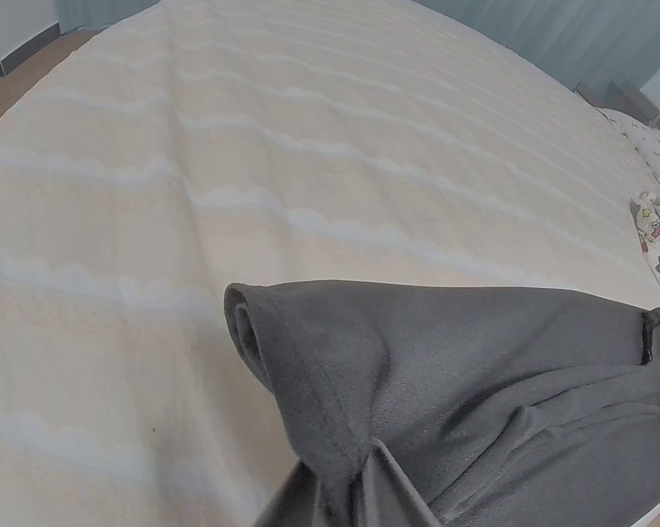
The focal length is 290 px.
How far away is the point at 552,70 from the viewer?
1189 mm

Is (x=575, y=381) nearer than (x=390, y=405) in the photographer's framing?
No

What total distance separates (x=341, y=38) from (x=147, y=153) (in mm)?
352

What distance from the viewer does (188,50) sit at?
256 mm

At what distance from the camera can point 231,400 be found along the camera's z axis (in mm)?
114

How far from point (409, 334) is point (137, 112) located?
0.804 ft

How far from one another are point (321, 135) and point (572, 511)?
1.100ft

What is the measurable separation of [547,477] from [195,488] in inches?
7.92

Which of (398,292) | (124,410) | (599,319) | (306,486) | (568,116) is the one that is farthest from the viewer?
(568,116)

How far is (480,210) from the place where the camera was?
0.761 feet

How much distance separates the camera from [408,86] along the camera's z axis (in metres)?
0.326

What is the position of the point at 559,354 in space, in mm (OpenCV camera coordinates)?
(169, 64, 170)

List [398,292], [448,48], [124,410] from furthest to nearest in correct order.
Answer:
[448,48], [398,292], [124,410]

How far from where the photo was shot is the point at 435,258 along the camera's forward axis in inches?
7.42

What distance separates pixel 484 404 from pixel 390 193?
6.05 inches

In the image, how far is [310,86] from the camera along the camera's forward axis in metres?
0.265

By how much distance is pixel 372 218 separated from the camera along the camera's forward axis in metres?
0.191

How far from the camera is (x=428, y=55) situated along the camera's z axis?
0.437m

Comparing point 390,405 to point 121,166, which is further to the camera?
point 121,166

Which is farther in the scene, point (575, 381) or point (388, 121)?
point (388, 121)

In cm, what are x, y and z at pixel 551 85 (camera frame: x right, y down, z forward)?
(77.4, -65.6, 78.8)

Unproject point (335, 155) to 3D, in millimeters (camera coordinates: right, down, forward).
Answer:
(3, -81, 215)

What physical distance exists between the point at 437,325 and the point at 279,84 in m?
0.251
